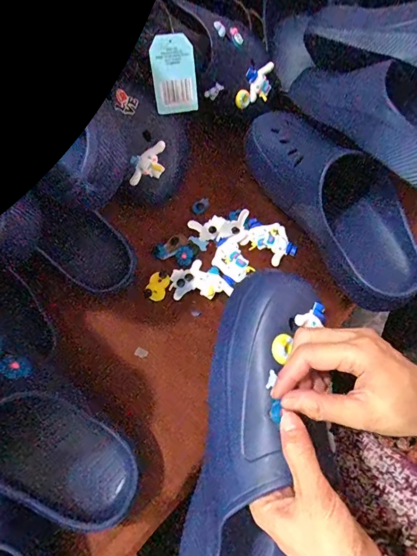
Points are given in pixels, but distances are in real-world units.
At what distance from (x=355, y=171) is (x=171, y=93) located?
236 mm

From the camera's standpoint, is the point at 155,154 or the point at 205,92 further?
the point at 205,92

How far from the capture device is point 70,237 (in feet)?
1.376

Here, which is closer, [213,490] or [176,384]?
[213,490]

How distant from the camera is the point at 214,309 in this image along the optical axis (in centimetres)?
44.2

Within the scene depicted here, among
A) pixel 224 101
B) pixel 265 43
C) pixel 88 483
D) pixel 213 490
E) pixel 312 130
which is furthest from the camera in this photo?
pixel 265 43

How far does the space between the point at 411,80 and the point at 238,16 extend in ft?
0.978

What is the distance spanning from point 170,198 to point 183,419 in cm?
28.2

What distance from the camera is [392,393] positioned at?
25.8 cm

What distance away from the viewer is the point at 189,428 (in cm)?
38.2

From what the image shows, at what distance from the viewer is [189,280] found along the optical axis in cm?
45.0

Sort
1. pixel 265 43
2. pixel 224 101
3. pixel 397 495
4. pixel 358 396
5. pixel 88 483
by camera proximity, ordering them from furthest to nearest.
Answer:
1. pixel 265 43
2. pixel 224 101
3. pixel 397 495
4. pixel 88 483
5. pixel 358 396

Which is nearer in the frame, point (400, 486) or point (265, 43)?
point (400, 486)

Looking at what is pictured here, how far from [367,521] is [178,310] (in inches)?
11.93

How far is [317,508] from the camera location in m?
0.231

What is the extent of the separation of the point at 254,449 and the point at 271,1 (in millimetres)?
622

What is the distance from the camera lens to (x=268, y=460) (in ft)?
0.894

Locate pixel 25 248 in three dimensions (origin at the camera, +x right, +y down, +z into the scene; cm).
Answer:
(-19.7, -3.2, 39.3)

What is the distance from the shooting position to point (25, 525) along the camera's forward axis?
31.9cm

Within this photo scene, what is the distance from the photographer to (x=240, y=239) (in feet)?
1.567

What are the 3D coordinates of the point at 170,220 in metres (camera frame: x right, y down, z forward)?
(-0.053, -0.079, 0.500)

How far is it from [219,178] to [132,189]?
140 mm

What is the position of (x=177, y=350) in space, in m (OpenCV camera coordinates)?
(-0.036, 0.084, 0.425)
